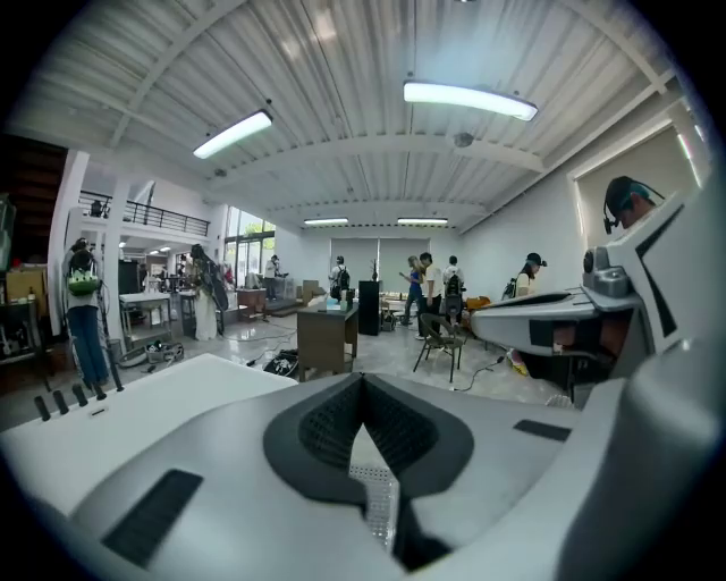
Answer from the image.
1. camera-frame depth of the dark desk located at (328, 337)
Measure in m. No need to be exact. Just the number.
1.50
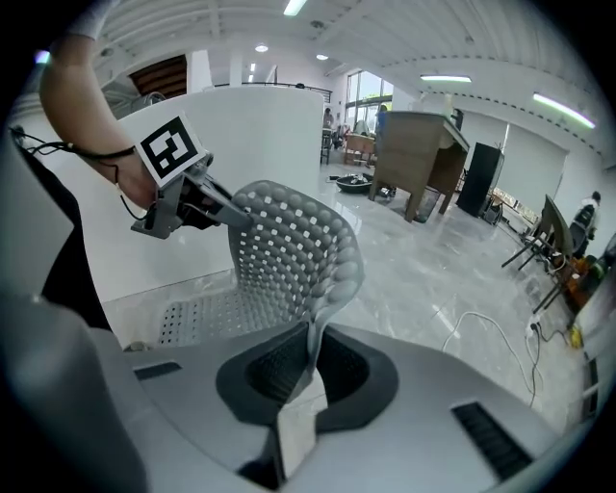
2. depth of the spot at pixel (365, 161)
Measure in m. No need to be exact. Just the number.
3.45
